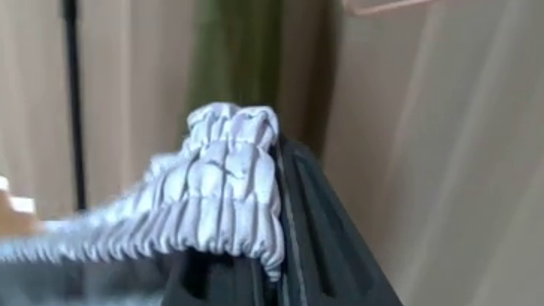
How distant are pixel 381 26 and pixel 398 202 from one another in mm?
288

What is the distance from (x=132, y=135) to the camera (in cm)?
89.9

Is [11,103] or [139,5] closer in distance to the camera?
[139,5]

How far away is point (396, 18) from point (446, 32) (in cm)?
6.5

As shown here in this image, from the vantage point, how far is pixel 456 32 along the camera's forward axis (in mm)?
650

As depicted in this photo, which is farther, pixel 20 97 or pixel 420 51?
pixel 20 97

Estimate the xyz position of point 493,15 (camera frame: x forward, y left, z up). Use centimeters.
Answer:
(62.5, -27.0, 16.8)

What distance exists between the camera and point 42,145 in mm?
1124

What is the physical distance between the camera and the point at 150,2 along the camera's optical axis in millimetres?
751

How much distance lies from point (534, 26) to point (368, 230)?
0.40 m

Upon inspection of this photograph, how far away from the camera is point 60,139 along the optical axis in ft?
3.69

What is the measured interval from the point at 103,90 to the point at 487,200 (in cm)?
71.0

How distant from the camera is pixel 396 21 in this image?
67.1 centimetres

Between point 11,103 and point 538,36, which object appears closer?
point 538,36

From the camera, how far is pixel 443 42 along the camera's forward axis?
662mm

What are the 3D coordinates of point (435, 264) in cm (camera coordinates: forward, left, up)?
(83.1, -27.0, -18.8)

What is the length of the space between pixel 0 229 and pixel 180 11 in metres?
0.92

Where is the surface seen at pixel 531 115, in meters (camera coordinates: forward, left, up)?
(0.661, -0.333, 0.048)

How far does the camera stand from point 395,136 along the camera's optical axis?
0.75m

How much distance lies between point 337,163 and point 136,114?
0.37 meters

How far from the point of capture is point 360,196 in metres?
0.83
